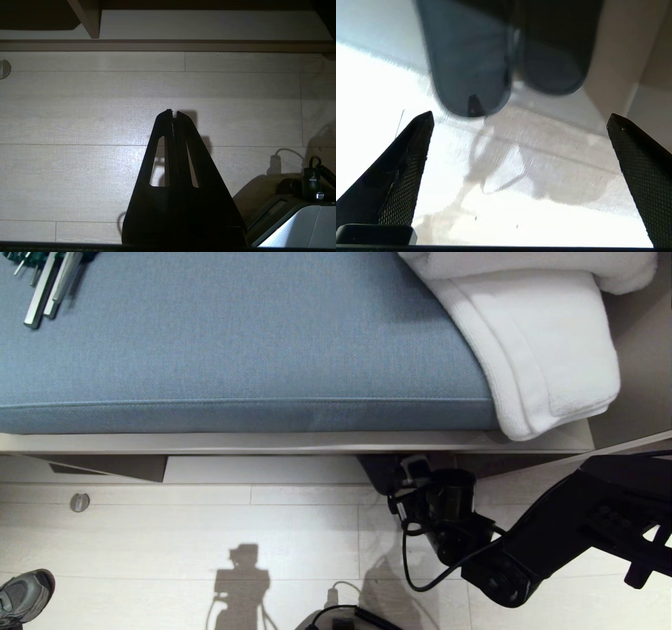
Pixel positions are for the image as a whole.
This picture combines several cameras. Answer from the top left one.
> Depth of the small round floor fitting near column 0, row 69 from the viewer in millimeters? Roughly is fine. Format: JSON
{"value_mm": 584}
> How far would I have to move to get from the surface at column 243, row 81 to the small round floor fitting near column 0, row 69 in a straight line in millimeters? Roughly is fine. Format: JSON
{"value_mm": 642}
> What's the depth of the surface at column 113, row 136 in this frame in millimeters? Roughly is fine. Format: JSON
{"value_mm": 593}
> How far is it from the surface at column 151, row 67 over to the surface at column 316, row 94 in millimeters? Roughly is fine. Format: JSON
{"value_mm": 440}
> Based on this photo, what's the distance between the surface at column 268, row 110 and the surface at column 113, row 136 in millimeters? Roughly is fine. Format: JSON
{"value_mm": 412}
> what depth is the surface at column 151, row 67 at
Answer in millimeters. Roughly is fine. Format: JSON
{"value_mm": 615}
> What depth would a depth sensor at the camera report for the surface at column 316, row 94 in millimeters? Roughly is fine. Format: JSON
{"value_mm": 640}
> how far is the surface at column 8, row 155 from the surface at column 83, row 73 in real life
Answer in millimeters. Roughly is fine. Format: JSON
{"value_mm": 285}
